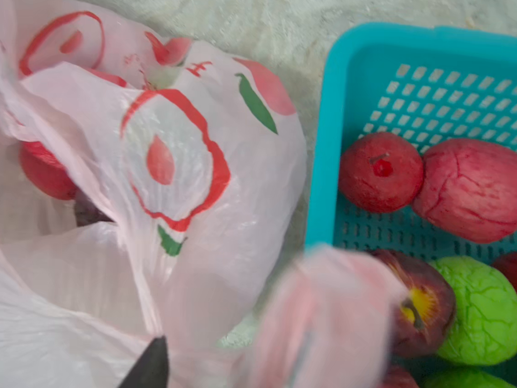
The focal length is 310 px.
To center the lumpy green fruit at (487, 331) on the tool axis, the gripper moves 14cm right and 7cm down.
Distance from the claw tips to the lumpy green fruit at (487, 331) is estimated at 17cm.
